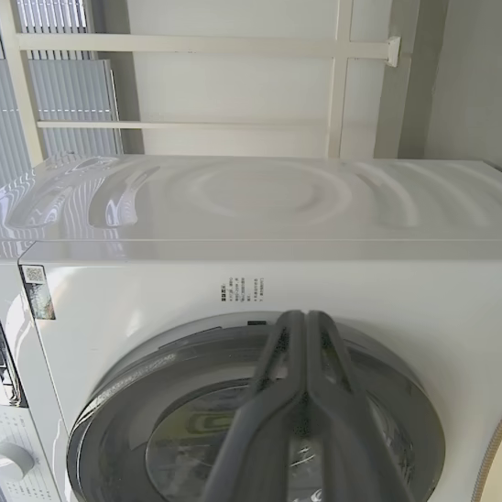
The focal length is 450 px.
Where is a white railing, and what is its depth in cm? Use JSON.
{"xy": [334, 48], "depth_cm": 107.6}
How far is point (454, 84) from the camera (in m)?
0.99
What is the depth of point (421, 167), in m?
0.74
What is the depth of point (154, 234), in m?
0.49
